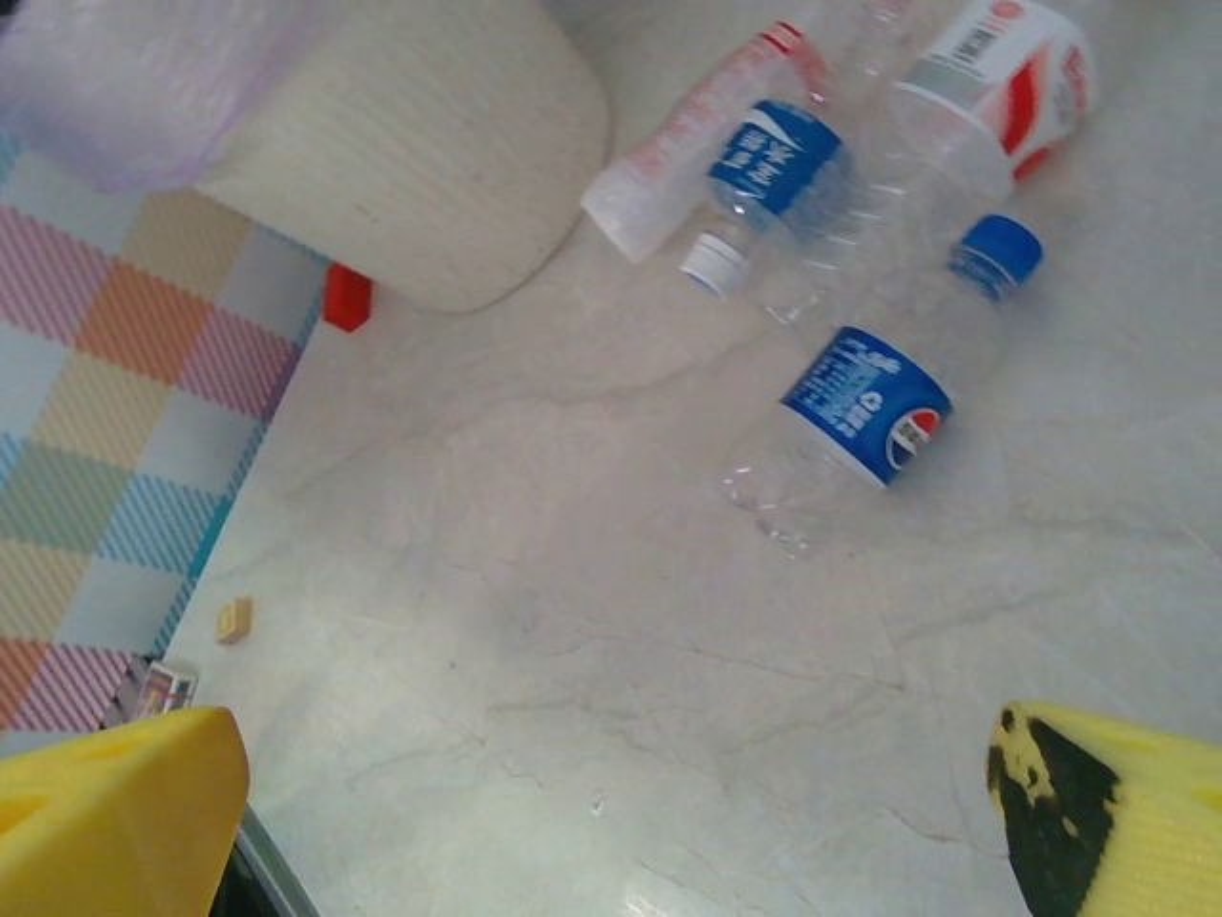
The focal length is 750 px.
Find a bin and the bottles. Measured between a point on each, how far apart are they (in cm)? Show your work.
Bin: pixel (421, 153), depth ≈ 43.0 cm
Bottles: pixel (862, 411), depth ≈ 28.7 cm
Gap in the image plane ≈ 25.8 cm
Depth gap = 43.0 - 28.7 = 14.3 cm
Straight-line distance = sqrt(gap in the image plane^2 + depth gap^2) = sqrt(25.8^2 + 14.3^2) = 29.5 cm
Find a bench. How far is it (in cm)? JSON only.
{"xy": [573, 633], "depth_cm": 41.0}
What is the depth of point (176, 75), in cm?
35.2
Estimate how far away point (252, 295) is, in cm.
74.0
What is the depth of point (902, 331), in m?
0.32
